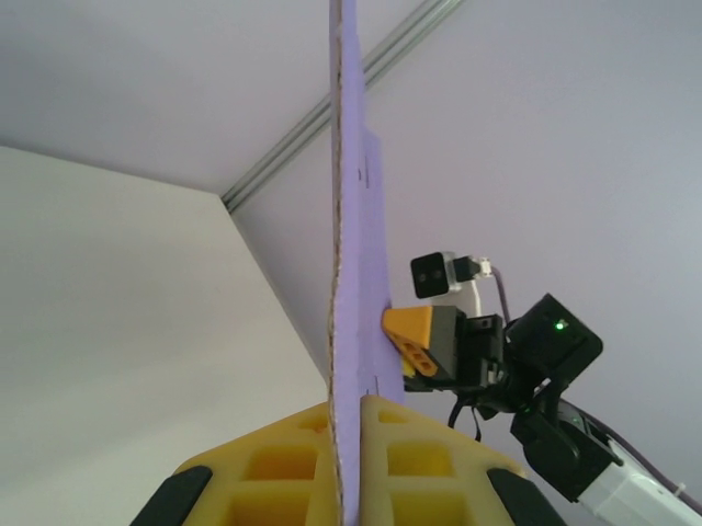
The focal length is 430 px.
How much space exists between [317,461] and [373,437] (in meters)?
0.01

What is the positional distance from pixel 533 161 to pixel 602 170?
0.348 feet

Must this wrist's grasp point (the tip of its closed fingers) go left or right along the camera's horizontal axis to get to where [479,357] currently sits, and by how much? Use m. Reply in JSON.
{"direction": "right", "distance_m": 0.102}

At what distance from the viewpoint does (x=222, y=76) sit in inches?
24.74

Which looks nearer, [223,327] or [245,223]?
[223,327]

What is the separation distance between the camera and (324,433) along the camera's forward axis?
75mm

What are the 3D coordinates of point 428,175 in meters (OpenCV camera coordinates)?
(0.150, -0.161, 0.795)

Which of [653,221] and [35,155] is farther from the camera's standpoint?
[653,221]

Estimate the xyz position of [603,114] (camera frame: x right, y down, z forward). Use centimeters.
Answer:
(41.5, -24.0, 68.8)

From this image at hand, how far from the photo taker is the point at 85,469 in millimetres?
386

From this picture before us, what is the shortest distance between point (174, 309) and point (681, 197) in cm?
77.5

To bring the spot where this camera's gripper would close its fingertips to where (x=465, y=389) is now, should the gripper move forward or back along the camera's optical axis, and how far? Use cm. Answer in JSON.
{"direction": "forward", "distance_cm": 24.5}

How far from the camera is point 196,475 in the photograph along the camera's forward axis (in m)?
0.06

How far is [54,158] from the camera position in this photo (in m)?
0.59

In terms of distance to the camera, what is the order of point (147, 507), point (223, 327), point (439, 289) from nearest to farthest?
1. point (147, 507)
2. point (439, 289)
3. point (223, 327)

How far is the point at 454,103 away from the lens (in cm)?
77.4

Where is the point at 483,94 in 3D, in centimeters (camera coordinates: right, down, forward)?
(24.0, -29.7, 75.5)

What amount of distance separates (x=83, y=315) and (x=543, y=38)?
0.80m

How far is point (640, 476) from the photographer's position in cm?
34.7

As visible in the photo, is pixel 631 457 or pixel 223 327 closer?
pixel 631 457

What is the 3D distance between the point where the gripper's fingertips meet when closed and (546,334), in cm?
32.8

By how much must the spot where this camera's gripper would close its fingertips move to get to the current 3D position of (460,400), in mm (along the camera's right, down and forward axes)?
(93, 81, 266)

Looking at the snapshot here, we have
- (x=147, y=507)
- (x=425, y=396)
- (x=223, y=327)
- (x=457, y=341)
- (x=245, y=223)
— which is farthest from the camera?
(x=245, y=223)

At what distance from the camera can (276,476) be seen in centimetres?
7.3

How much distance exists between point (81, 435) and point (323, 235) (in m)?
0.56

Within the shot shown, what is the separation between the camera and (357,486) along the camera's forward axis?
61 mm
